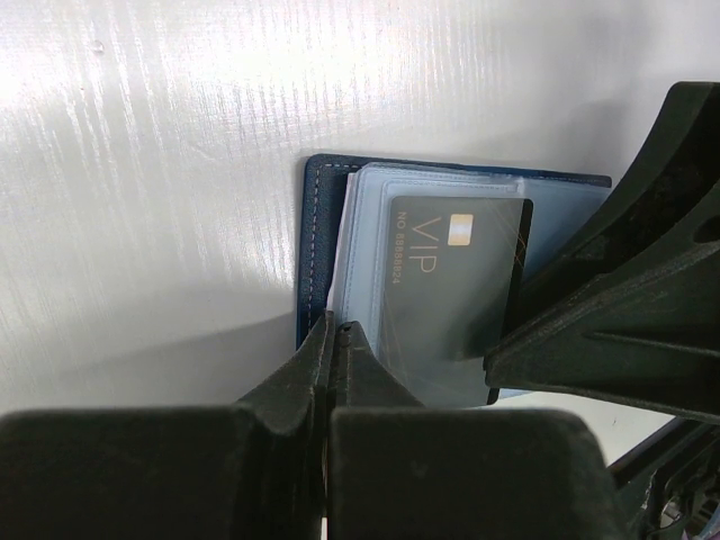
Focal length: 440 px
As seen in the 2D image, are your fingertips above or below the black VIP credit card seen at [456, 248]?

Below.

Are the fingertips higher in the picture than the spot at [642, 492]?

Yes.

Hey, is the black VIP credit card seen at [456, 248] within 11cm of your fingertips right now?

Yes.

